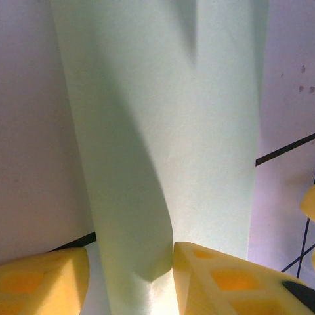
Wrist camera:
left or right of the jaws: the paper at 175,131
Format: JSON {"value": "right"}
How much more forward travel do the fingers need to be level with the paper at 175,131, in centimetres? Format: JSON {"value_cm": 2.2}
